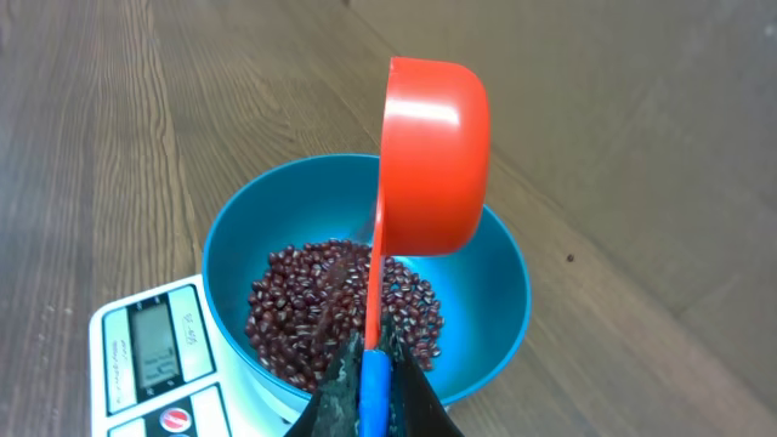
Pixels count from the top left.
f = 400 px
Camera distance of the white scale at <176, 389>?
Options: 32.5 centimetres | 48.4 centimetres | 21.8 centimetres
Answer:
21.8 centimetres
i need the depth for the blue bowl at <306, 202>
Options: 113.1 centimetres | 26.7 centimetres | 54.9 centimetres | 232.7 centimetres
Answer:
26.7 centimetres
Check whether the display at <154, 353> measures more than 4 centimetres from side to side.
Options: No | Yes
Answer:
No
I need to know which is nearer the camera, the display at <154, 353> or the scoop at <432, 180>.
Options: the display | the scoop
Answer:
the scoop
